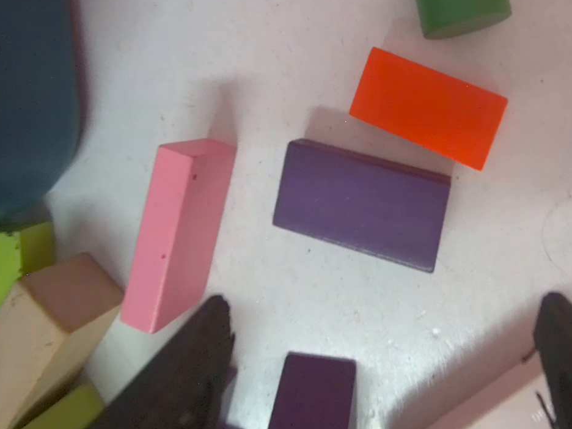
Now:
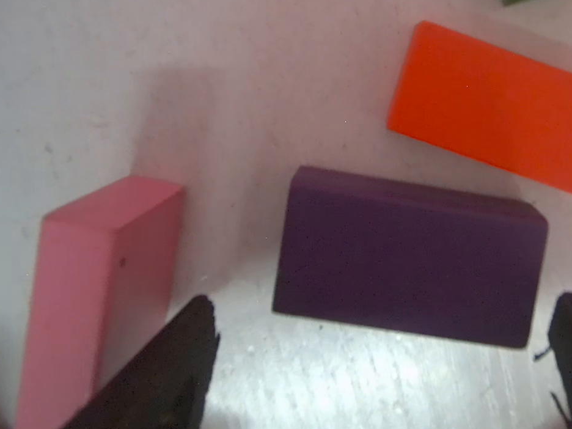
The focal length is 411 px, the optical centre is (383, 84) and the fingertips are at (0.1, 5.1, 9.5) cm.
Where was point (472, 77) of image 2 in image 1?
[403, 84]
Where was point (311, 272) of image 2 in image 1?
[297, 203]
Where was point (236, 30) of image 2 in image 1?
[269, 52]
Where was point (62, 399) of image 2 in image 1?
[155, 264]
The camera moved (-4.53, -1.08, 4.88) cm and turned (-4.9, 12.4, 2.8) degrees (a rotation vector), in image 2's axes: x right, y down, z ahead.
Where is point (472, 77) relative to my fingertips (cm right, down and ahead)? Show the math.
Match in image 1: (403, 84)
Lens distortion: small
Corrected for the turn = (403, 84) rotated by (4.9, -12.4, -2.8) degrees = (312, 50)
Shift in x = 312 - 472 = -160 px
Pixels from centre = 312 - 383 = -71 px
Depth = (focal length * move right - pixels from centre * move ahead) / shift = (411 * (-4.53) - (-71) * 4.88) / (-160) = (-1861.83 - (-346.48)) / (-160) = -1515.35 / (-160) = 9.5 cm
Right of the camera = (x - centre x) * depth / focal length = (472 - 383) * 9.5 / 411 = 2.1 cm
Down from the camera = (y - centre y) * depth / focal length = (77 - 84) * 9.5 / 411 = -0.2 cm
Offset = (right, down, depth) - fingertips = (2.1, -0.2, 9.5) - (0.1, 5.1, 9.5) = (2.0, -5.3, 0.0) cm
Between the fingers? no
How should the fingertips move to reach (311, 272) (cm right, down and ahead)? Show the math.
Match in image 1: (297, 203)
Lens distortion: small
Corrected for the turn = (297, 203) rotated by (4.9, -12.4, -2.8) degrees = (207, 179)
Shift in x = 207 - 311 = -104 px
Pixels from centre = 207 - 383 = -176 px
Depth = (focal length * move right - pixels from centre * move ahead) / shift = (411 * (-4.53) - (-176) * 4.88) / (-104) = (-1861.83 - (-858.88)) / (-104) = -1002.95 / (-104) = 9.6 cm
Right of the camera ≈ -1.7 cm
Down from the camera ≈ 4.1 cm
Offset = (right, down, depth) - fingertips = (-1.7, 4.1, 9.6) - (0.1, 5.1, 9.5) = (-1.8, -1.0, 0.1) cm
Between the fingers? maybe
